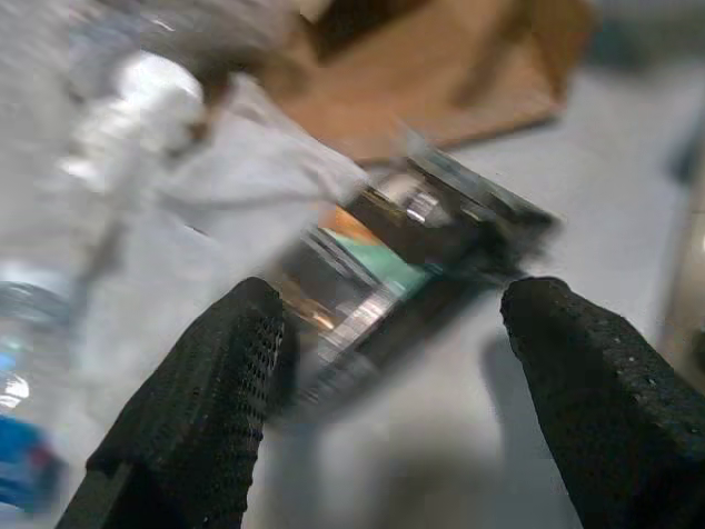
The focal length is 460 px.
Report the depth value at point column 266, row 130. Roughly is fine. Around 7 inches.
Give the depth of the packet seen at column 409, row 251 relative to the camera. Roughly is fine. Around 5 inches.
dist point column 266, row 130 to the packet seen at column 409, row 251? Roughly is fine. Around 3 inches.
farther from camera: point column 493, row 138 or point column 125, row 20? Point column 125, row 20.
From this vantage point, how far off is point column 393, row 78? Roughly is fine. Around 7 inches.
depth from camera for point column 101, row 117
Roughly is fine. Around 7 inches.
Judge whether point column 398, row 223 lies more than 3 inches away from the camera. Yes.
